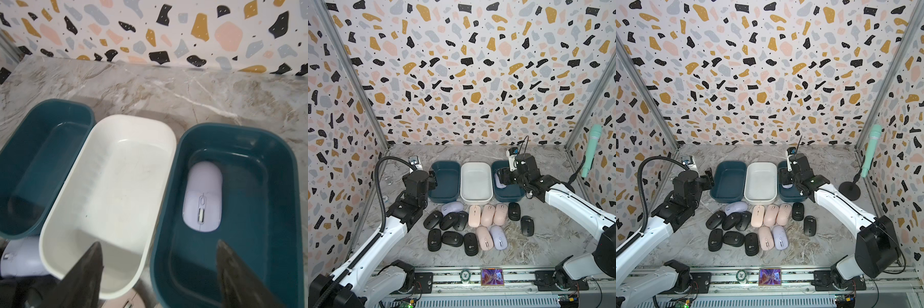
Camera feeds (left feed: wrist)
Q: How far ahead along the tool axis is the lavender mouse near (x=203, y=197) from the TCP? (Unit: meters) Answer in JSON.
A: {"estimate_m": 0.142}
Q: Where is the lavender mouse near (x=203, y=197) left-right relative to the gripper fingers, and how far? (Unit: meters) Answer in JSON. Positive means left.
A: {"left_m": -0.063}
